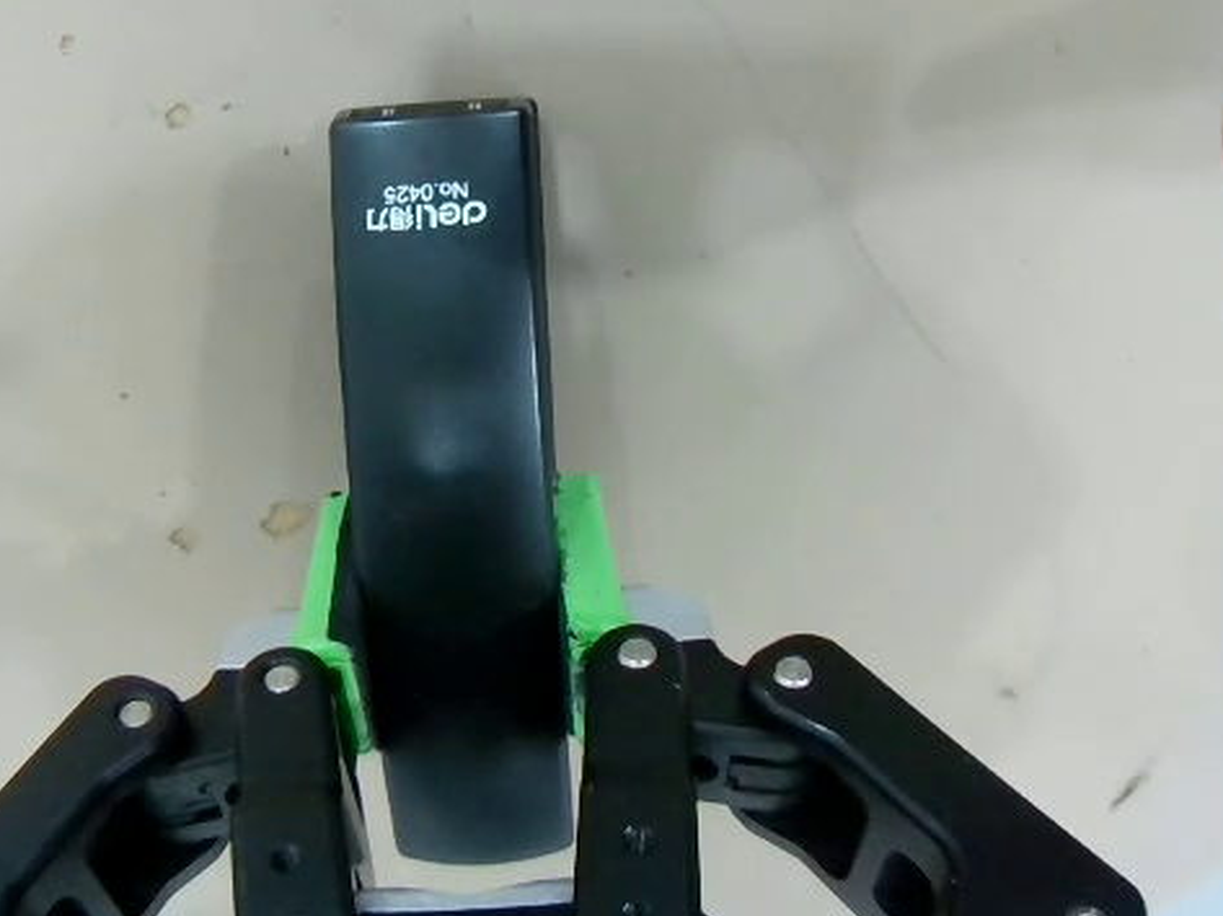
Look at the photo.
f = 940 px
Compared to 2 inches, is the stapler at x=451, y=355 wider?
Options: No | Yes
No
